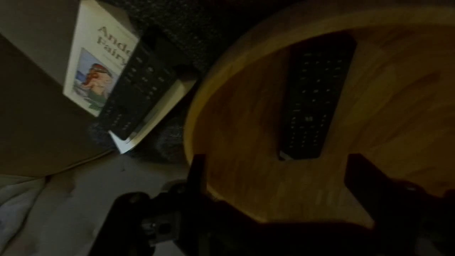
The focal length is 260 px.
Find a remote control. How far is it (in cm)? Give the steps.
Position in the image: (314, 96)
Edge pixels: (286, 89), (337, 102)
Apparent size = sqrt((337 - 286)**2 + (102 - 89)**2) = 53 px
Physical size ~ 5.4 cm
Depth = focal length * physical size / apparent size = 260 * 5.4 / 53 = 26.5 cm
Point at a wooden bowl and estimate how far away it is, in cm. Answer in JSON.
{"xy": [241, 142], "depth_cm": 31.0}
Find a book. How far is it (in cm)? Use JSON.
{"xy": [93, 76], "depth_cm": 30.0}
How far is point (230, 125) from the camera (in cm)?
28.8
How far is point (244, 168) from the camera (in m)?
0.322
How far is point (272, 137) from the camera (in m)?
0.320
